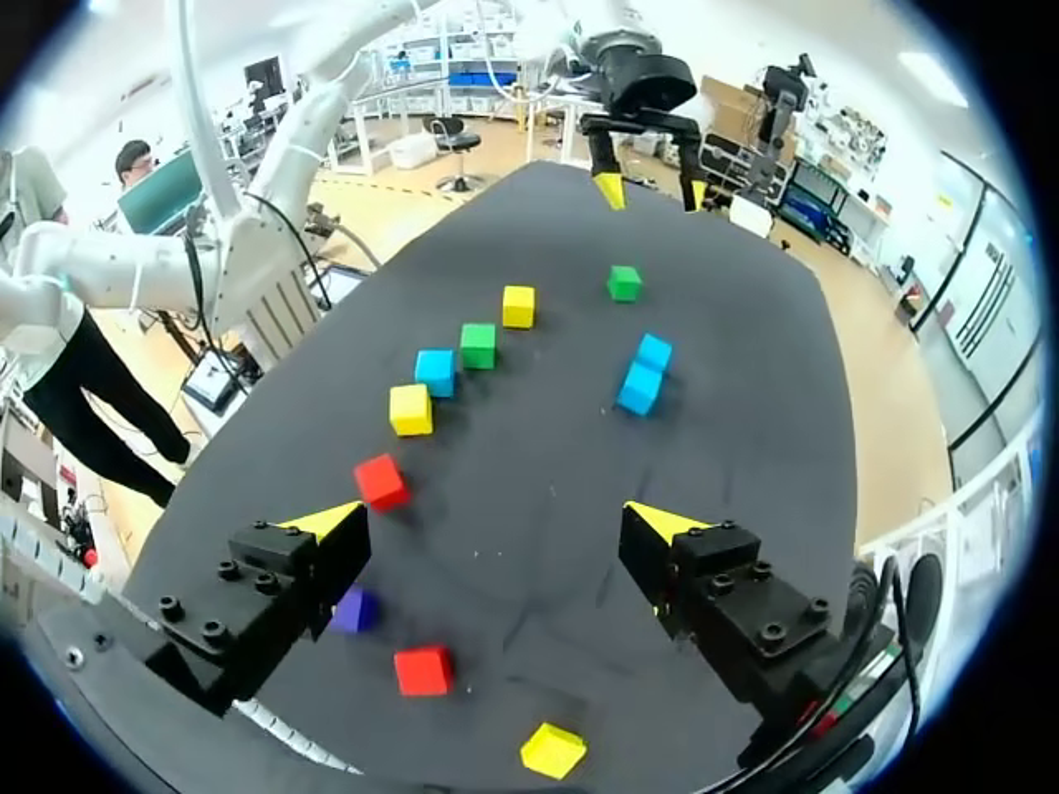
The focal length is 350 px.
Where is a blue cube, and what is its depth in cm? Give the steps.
Position in the image: (436, 364)
Endpoints: (433, 396), (436, 349)
Size in the image = √((436 - 433)² + (396 - 349)²) = 47 px
Real size ≈ 4.0 cm
Distance from the camera = focal length × real size / size in the image = 350 × 4.0 / 47 = 29.8 cm
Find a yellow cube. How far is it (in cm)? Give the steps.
Position in the image: (409, 401)
Endpoints: (408, 386), (411, 434)
Size in the image = √((411 - 408)² + (434 - 386)²) = 48 px
Real size ≈ 3.9 cm
Distance from the camera = focal length × real size / size in the image = 350 × 3.9 / 48 = 28.4 cm
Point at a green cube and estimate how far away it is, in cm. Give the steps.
Position in the image: (480, 334)
Endpoints: (478, 325), (478, 368)
Size in the image = 368 - 325 = 43 px
Real size ≈ 3.9 cm
Distance from the camera = focal length × real size / size in the image = 350 × 3.9 / 43 = 31.7 cm
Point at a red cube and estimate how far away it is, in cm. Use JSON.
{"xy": [381, 483], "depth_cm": 23.1}
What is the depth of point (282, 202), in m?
0.481
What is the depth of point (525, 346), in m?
0.347
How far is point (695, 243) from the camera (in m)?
0.488
